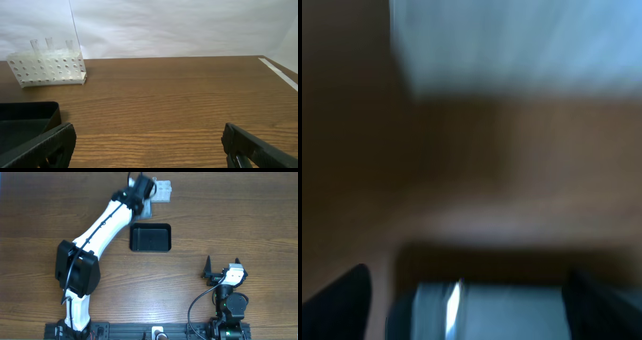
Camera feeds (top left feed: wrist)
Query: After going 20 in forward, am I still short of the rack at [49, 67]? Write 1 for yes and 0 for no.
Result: 0
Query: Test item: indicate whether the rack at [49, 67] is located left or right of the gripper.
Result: Left
